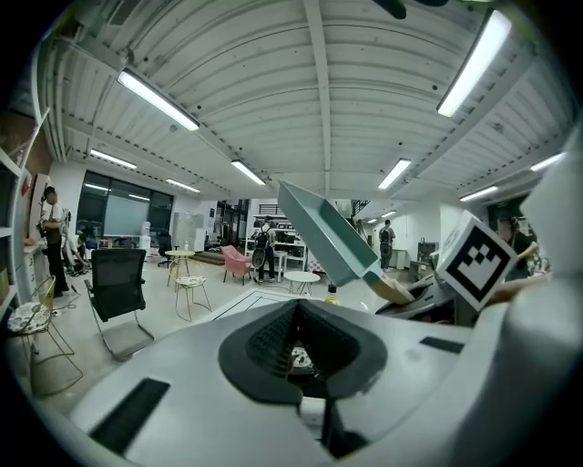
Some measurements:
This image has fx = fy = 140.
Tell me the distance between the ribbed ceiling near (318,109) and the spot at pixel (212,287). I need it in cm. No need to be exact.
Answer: Straight line: 363 cm.
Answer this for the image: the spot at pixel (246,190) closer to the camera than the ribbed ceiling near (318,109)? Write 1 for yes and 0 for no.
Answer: 0
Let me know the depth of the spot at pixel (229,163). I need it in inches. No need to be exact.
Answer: Roughly 118 in from the viewpoint.
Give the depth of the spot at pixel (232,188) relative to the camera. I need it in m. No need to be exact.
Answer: About 4.56 m from the camera.
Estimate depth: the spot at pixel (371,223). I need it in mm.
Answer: That's 4977 mm.
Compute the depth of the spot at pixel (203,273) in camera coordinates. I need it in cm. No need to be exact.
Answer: Around 329 cm.
